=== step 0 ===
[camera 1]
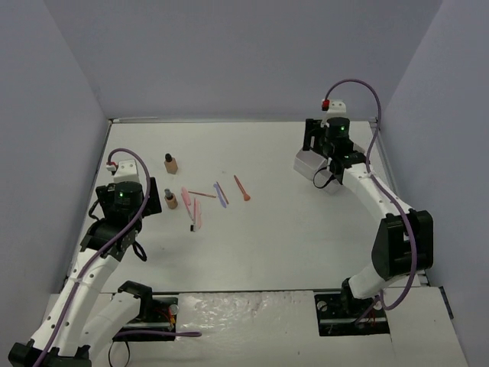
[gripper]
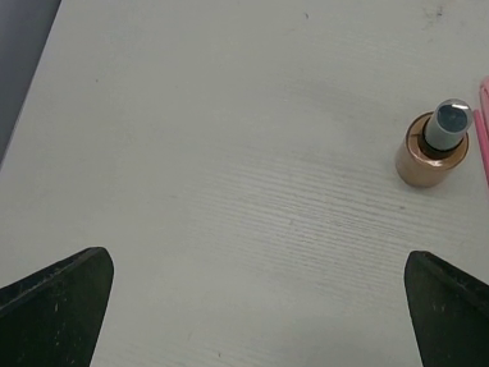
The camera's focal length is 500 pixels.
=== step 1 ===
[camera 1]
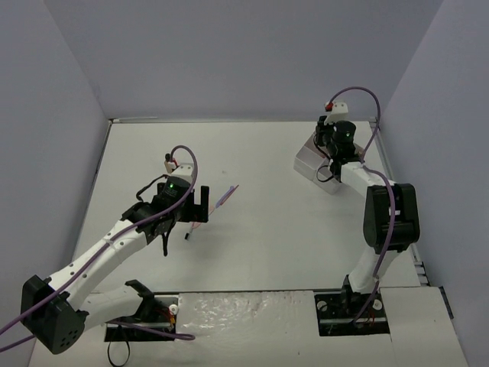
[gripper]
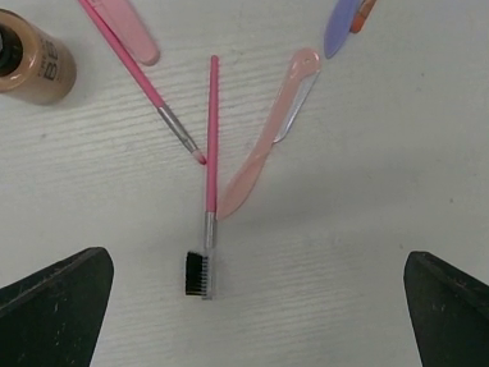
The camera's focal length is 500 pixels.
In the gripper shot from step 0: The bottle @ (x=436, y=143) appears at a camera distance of 26.3 cm.
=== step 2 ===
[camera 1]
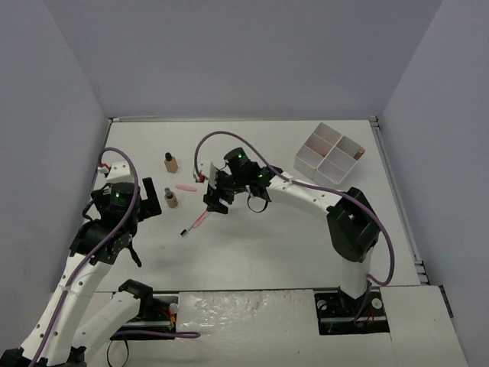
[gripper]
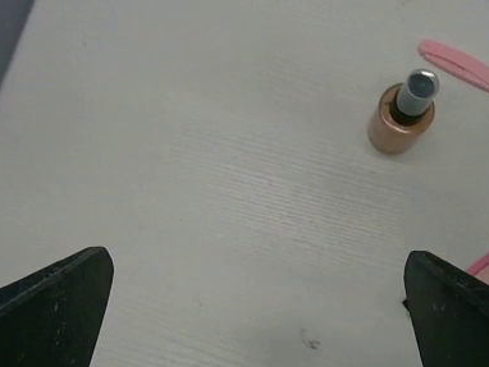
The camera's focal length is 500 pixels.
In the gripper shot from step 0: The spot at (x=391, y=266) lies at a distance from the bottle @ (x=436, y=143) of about 9.6 cm.
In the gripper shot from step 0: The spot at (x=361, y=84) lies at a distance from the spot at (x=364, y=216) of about 9.5 cm.
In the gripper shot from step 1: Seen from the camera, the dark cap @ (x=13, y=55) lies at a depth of 21.4 cm.
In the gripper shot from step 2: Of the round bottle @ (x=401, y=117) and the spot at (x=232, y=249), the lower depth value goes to the round bottle @ (x=401, y=117).
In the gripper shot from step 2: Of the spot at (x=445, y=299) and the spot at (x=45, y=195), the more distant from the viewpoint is the spot at (x=45, y=195).
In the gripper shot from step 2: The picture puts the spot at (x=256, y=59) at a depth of 38.6 cm.
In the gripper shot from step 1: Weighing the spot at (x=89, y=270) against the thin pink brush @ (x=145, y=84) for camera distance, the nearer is the spot at (x=89, y=270).
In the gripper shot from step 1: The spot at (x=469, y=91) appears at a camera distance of 27.9 cm.
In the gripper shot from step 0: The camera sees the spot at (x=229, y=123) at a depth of 36.1 cm.
